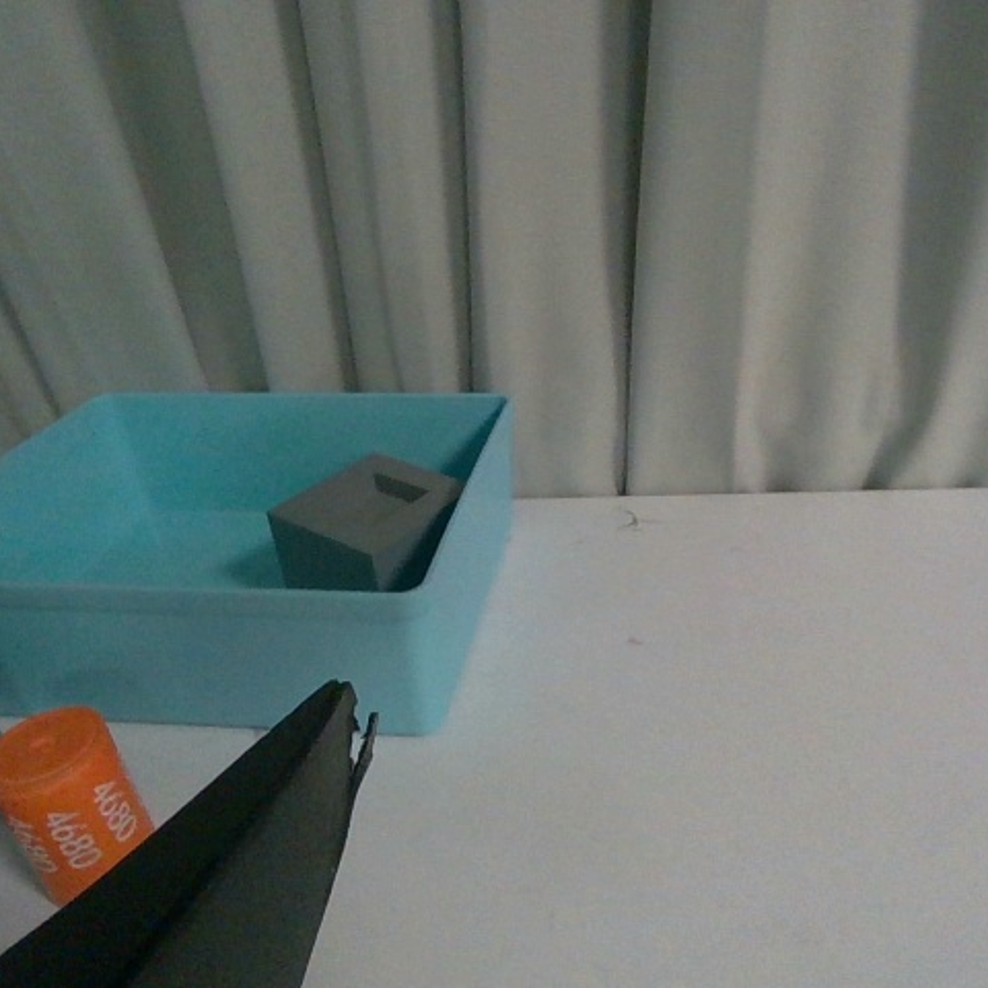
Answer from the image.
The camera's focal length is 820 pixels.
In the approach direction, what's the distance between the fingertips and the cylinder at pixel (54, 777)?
Roughly 147 millimetres
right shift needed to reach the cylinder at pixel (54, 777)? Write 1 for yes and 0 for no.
0
